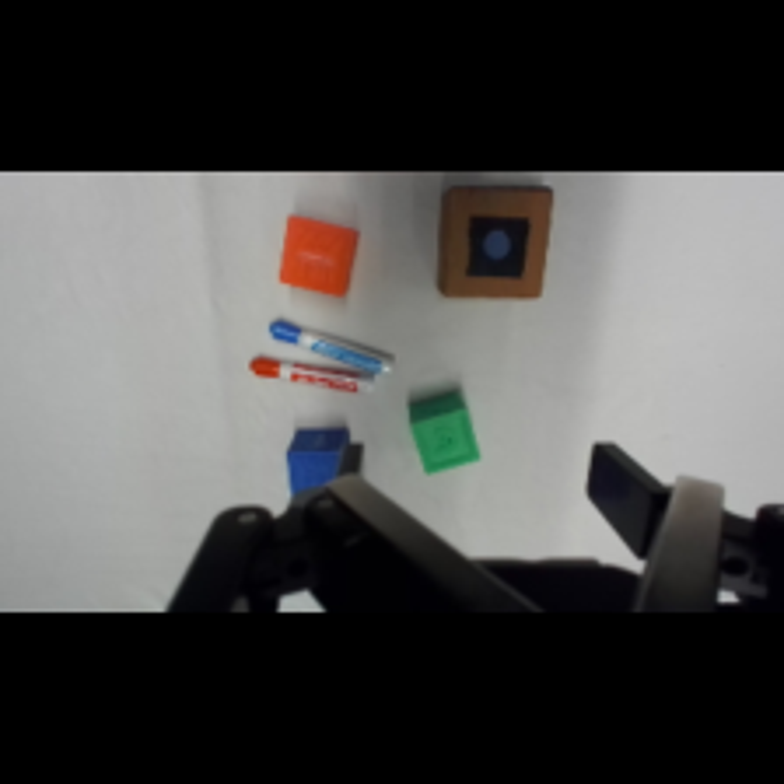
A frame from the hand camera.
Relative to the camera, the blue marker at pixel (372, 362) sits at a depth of 425 millimeters.
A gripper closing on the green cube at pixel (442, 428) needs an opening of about 51 millimeters.
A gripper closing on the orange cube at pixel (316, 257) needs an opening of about 55 millimeters.
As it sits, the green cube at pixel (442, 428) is 47 millimeters tall.
